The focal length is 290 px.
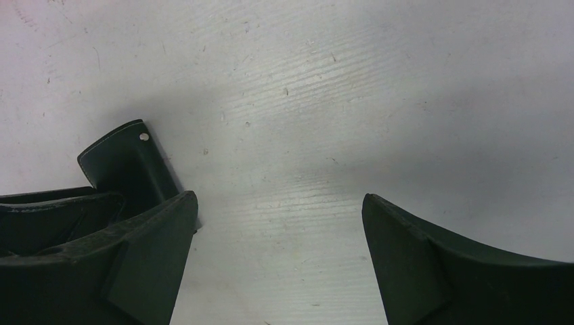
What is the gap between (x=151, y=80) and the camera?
0.236 metres

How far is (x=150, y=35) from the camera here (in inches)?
9.00

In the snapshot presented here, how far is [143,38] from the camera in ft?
0.758

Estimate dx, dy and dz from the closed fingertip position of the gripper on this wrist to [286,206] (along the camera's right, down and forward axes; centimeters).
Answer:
(0.4, 1.5, 7.4)

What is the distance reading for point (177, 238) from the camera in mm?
120

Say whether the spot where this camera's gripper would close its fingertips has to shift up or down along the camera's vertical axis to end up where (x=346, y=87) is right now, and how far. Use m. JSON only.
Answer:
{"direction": "up", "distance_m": 0.067}

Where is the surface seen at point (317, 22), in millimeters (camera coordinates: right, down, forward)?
(21, -91, 190)

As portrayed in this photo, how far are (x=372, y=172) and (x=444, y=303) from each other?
0.424 feet

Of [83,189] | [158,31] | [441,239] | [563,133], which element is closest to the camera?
[441,239]

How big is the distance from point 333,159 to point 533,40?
130mm

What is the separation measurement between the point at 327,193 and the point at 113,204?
17.3cm

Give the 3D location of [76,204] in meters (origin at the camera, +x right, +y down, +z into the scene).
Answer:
(-0.149, 0.031, 0.207)

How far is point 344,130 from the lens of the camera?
0.653 feet

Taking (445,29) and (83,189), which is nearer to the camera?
(445,29)

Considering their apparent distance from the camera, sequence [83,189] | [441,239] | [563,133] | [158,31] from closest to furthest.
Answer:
[441,239], [563,133], [158,31], [83,189]

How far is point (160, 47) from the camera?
0.749ft

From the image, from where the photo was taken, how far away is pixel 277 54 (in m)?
0.202

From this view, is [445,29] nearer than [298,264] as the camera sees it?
Yes

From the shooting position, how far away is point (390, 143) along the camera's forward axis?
0.192 meters

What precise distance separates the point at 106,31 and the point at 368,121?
22.3 centimetres

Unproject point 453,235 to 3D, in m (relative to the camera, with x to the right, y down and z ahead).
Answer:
(0.052, 0.023, 0.090)

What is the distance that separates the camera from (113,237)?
0.085 meters

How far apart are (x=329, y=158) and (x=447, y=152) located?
0.074 m

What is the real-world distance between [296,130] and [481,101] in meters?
0.115

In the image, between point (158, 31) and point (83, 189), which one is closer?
point (158, 31)

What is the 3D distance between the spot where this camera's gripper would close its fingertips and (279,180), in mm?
71

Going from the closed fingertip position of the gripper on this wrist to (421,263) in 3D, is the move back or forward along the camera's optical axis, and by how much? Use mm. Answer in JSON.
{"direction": "back", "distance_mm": 63}
